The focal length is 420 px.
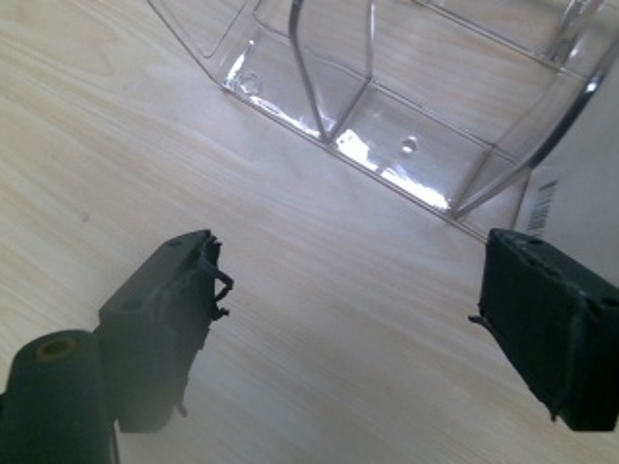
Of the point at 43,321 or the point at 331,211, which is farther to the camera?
the point at 43,321

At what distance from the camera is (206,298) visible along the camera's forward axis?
0.091 meters

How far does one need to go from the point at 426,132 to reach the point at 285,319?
13.0 centimetres

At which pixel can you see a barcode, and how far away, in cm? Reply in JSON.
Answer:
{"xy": [542, 207], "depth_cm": 21.7}

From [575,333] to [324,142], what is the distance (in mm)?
187

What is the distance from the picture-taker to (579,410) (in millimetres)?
69

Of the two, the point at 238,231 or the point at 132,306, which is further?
the point at 238,231

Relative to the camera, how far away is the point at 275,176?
243 mm

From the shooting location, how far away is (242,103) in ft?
0.822

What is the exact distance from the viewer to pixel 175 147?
25.5cm

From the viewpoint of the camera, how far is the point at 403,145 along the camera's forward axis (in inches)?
9.13

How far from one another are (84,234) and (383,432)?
21.0 centimetres

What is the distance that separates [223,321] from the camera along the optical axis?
0.240 metres

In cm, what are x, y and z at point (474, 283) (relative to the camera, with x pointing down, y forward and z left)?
(2.7, 22.0, -8.7)

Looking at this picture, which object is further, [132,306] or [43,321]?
[43,321]

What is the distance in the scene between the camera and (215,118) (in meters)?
0.252

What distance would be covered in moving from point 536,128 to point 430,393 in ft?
0.495

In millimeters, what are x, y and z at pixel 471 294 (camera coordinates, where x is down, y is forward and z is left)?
(33, 219, -85)
